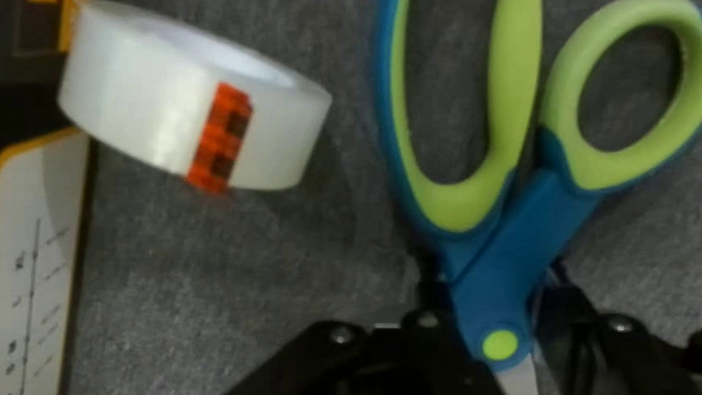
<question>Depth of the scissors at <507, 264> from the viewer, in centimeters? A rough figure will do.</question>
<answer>approx. 16 cm</answer>
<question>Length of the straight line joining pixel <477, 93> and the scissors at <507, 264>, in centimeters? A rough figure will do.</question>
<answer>approx. 5 cm</answer>
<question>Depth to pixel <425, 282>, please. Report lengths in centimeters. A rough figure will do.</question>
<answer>approx. 15 cm</answer>
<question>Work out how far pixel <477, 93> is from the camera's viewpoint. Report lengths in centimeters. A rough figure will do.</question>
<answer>approx. 15 cm</answer>
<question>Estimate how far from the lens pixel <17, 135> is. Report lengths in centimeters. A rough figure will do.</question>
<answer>approx. 13 cm</answer>
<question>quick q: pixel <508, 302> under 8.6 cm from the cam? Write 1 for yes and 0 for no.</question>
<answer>0</answer>
